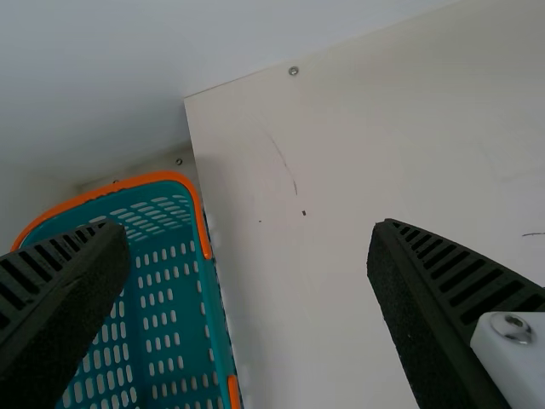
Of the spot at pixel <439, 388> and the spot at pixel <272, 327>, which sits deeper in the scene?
The spot at pixel <272, 327>.
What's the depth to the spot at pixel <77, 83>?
17.3 in.
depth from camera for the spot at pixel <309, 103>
18.3 in.
